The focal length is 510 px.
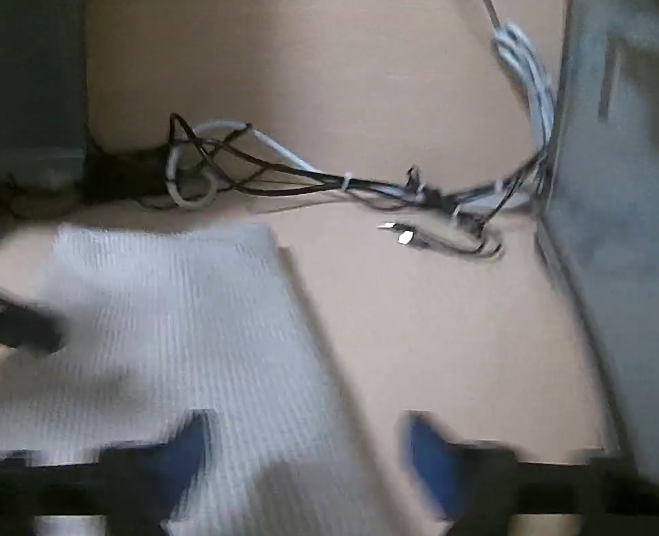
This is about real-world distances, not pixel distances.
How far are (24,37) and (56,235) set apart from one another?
0.669 feet

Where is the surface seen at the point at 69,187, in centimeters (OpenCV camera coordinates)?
(-30.2, -9.8, 53.3)

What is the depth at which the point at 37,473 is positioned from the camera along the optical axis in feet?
0.24

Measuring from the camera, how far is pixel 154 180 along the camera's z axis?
512 mm

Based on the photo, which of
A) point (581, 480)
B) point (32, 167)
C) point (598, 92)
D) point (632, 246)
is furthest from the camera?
point (32, 167)

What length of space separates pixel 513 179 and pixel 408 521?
37.0 centimetres

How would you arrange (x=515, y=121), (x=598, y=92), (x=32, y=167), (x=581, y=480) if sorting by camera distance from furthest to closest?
1. (x=515, y=121)
2. (x=32, y=167)
3. (x=598, y=92)
4. (x=581, y=480)

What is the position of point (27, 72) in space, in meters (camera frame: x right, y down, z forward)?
(-0.237, -0.161, 0.330)

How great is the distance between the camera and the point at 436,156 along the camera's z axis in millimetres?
507

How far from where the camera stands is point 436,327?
33.5 centimetres

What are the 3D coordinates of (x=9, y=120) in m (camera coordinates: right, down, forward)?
(-0.265, -0.128, 0.349)

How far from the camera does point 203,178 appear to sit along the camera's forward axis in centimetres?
50.0

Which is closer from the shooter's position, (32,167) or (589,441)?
(589,441)

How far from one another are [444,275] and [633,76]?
21.3cm

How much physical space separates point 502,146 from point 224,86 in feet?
0.98

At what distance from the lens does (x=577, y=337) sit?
326 mm

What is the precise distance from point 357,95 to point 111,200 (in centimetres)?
28.7

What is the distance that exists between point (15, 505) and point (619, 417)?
0.831ft

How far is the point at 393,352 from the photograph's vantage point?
31.1cm

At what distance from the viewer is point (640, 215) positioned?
23.3cm

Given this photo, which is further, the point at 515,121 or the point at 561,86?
the point at 515,121

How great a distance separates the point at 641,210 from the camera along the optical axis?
232 mm
